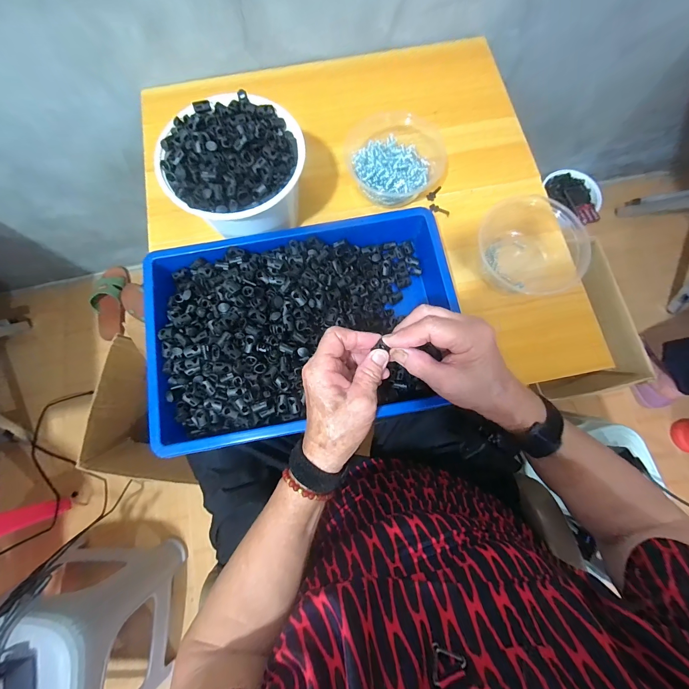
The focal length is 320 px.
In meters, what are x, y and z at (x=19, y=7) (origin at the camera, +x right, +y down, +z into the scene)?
(-0.431, -0.446, 0.418)

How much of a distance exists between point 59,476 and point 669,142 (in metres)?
2.03

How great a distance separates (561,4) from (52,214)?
1.14m

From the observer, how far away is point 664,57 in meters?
0.69

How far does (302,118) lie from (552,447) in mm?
667

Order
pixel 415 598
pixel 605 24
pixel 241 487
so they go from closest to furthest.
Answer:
pixel 415 598
pixel 241 487
pixel 605 24

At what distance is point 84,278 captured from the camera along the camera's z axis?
1.01 metres

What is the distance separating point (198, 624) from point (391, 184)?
0.54 metres

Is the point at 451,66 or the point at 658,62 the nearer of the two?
the point at 451,66

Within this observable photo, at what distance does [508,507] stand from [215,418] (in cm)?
38.5

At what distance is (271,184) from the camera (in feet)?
1.18

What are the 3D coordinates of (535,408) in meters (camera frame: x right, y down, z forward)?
(0.184, 0.061, 0.303)

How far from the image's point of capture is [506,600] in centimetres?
24.0

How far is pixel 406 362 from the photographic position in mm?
303

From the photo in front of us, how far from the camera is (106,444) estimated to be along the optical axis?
65.6 cm

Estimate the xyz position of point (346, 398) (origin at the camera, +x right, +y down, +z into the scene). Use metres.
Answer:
(0.002, 0.049, 0.286)

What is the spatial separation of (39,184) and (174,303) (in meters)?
0.63

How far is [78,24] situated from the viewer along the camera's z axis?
0.44m

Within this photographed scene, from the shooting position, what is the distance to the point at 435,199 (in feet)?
1.57

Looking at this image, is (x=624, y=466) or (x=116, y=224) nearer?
(x=624, y=466)

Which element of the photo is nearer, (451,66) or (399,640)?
(399,640)

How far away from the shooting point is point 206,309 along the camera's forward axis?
1.231 ft

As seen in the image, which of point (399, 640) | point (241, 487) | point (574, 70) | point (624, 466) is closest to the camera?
point (399, 640)
